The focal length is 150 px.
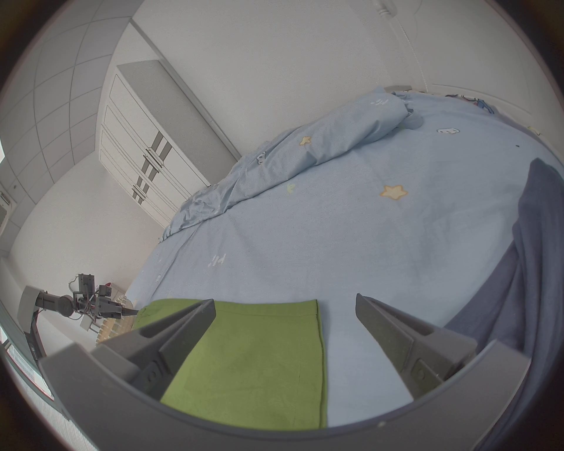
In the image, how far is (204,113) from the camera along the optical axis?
1.186m

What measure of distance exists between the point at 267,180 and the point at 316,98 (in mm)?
1076

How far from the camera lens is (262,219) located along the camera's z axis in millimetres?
315

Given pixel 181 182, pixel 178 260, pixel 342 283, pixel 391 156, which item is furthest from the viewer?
pixel 181 182

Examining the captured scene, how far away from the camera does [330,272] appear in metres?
0.152

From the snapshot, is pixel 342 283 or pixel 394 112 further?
pixel 394 112

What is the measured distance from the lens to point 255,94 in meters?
1.028

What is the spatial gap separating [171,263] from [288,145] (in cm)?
56.9

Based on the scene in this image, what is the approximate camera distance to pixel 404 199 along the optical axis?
15.3cm

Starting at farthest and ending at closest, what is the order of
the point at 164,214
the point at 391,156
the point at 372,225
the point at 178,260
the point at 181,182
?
the point at 164,214, the point at 181,182, the point at 178,260, the point at 391,156, the point at 372,225

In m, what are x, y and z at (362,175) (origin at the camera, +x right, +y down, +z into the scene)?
(0.138, -0.086, 0.231)

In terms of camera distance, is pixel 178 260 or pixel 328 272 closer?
pixel 328 272

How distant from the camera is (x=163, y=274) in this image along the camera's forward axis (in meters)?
0.448

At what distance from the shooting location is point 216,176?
126.5 cm

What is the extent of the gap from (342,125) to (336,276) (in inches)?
13.60

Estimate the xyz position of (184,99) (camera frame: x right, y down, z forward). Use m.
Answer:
(-0.936, -1.217, 1.042)

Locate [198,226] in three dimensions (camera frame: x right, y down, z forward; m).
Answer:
(-0.348, 0.001, 0.591)

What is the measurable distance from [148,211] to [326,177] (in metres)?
2.508

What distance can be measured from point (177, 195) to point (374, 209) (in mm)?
1753

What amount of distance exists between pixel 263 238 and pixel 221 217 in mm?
277

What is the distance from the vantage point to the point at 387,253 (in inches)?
5.04

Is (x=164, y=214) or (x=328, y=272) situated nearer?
(x=328, y=272)

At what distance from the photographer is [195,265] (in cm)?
34.6
